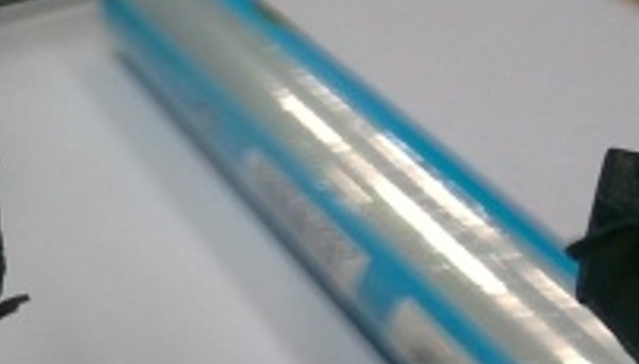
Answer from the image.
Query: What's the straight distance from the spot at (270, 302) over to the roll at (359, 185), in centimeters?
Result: Looks like 5.5 cm.
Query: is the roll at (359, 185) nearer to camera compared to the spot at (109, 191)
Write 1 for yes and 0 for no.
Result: 1
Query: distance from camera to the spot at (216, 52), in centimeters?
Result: It's about 25.6 cm away.
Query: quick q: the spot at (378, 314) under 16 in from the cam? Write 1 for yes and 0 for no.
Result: 1
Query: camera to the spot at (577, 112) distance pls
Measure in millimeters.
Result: The camera is 382 mm from the spot at (577, 112).
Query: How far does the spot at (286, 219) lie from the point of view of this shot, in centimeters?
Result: 23.7 cm or so.
